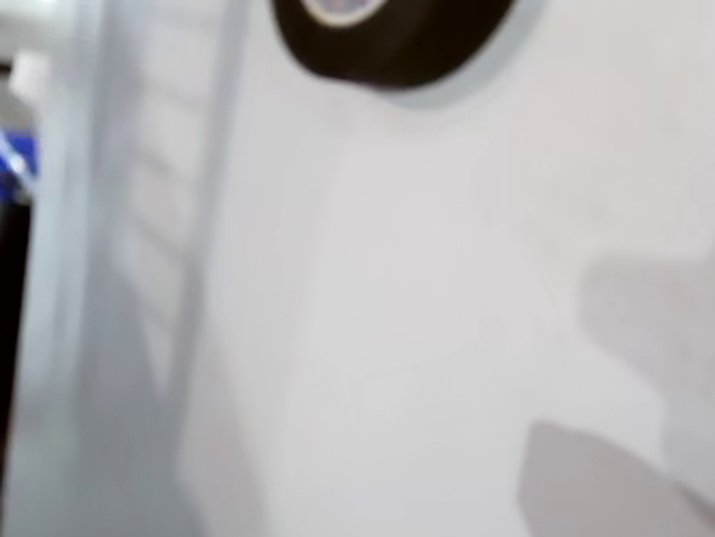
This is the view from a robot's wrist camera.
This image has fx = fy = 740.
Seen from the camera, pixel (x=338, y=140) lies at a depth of 166 millimeters.
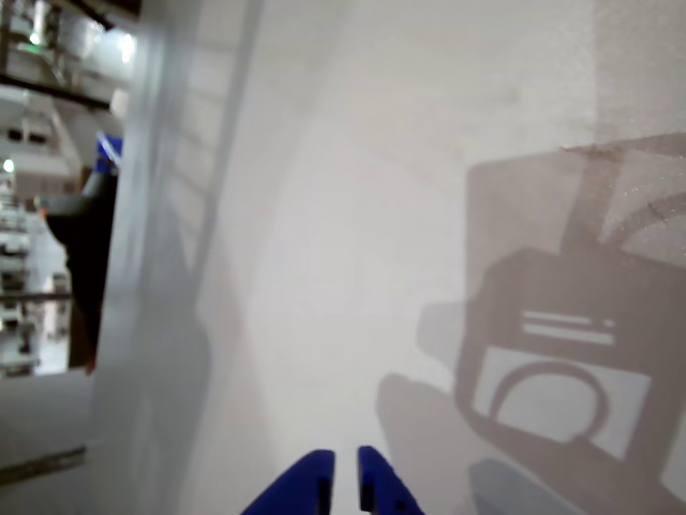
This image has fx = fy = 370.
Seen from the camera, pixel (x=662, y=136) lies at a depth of 67 millimeters.
